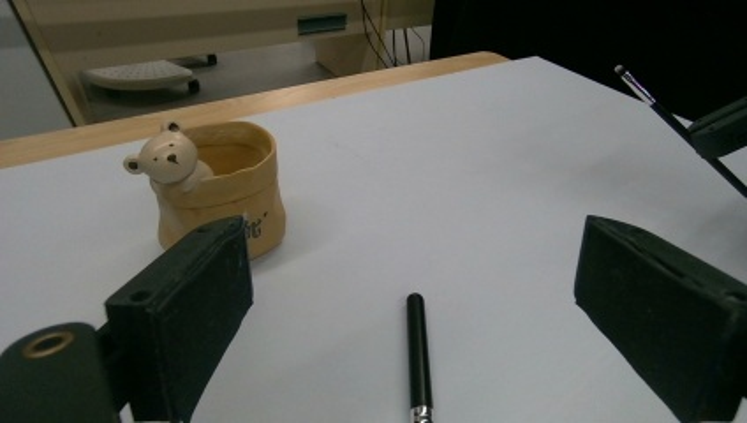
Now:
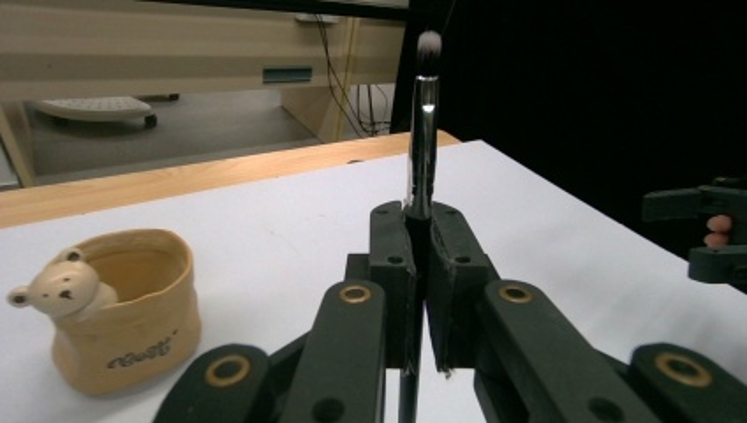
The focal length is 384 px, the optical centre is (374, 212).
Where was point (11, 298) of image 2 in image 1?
[127, 164]
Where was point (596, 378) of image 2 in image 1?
on the gripper
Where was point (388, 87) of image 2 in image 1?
[424, 29]
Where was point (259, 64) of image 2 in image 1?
[294, 15]
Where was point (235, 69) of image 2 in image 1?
[270, 22]
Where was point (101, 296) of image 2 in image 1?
[200, 169]
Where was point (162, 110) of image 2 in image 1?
[204, 74]
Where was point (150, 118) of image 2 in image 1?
[193, 84]
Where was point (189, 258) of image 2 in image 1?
[272, 143]
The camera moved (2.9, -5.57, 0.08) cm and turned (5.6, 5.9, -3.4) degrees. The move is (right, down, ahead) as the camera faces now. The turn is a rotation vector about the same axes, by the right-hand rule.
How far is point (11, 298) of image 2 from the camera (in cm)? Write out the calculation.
Same point in image 1: (127, 164)
Lens distortion: small
Corrected for the turn = (127, 164) rotated by (-5.6, -5.9, 3.4) degrees = (72, 183)
Shift in y = 183 − 298 = -115 px
Pixels from centre = 183 − 212 = -29 px
Depth = (focal length × move down − pixels from centre × move ahead) / shift = (384 × (-5.57) − (-29) × 0.08) / (-115) = (-2138.88 − (-2.32)) / (-115) = -2136.56 / (-115) = 18.6 cm
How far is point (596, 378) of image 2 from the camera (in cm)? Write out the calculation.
Same point in image 1: it moves with the camera, so can't triangulate
Depth by eye ≈ 5.2 cm
